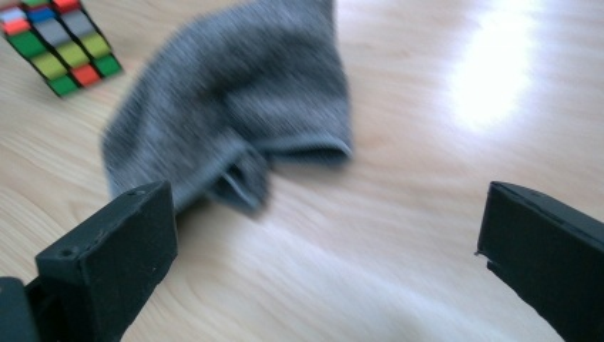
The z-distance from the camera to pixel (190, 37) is 6.4 inches.
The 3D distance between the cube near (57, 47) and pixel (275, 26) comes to 7.3 inches.
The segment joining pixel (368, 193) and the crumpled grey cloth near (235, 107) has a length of 3.6 inches.
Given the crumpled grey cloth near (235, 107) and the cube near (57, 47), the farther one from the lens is the cube.
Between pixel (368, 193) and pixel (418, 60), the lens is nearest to pixel (368, 193).
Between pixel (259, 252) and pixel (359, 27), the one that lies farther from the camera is pixel (359, 27).
